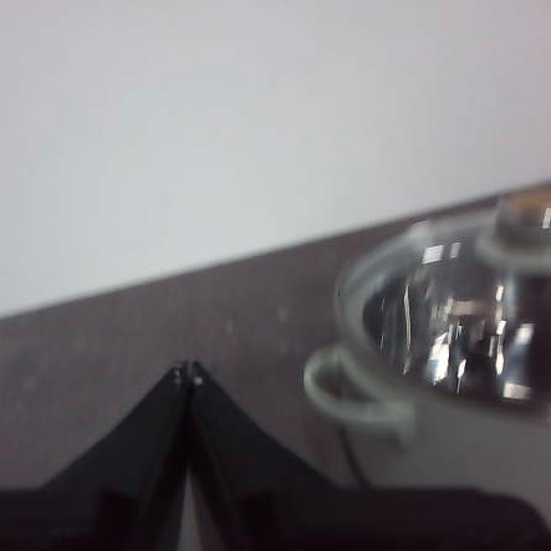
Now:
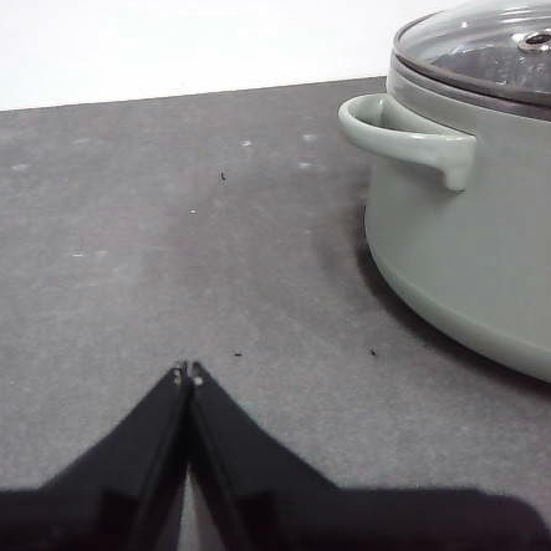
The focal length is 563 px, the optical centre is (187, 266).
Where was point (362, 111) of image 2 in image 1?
[320, 366]
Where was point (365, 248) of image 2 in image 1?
[350, 443]
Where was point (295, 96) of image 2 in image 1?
[264, 266]
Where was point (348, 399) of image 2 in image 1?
out of view
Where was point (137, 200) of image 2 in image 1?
hidden
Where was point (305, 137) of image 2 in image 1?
[282, 314]
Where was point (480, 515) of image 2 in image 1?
on the gripper
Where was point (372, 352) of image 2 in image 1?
out of view
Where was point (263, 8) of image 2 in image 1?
[221, 195]
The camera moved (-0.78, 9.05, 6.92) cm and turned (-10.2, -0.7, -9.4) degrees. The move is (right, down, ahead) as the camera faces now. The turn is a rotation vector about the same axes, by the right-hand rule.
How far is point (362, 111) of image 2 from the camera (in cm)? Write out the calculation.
In image 1: (320, 366)
Lens distortion: small
Without the rotation = (320, 366) rotated by (10.2, 0.7, 9.4) degrees = (315, 286)
Shift in y = 286 − 111 = 175 px
Pixels from centre = 286 − 266 = 20 px
Depth = (focal length × move down − pixels from centre × move ahead) ÷ shift = (563 × 9.05 − 20 × 6.92) ÷ 175 = (5095.15 − 138.4) ÷ 175 = 4956.75 ÷ 175 = 28.3 cm
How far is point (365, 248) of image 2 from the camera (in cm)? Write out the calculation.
In image 1: (350, 443)
Lens distortion: small
Without the rotation = (350, 443) rotated by (10.2, 0.7, 9.4) degrees = (328, 362)
Shift in y = 362 − 248 = 114 px
Pixels from centre = 362 − 266 = 96 px
Depth = (focal length × move down − pixels from centre × move ahead) ÷ shift = (563 × 9.05 − 96 × 6.92) ÷ 114 = (5095.15 − 664.32) ÷ 114 = 4430.83 ÷ 114 = 38.9 cm
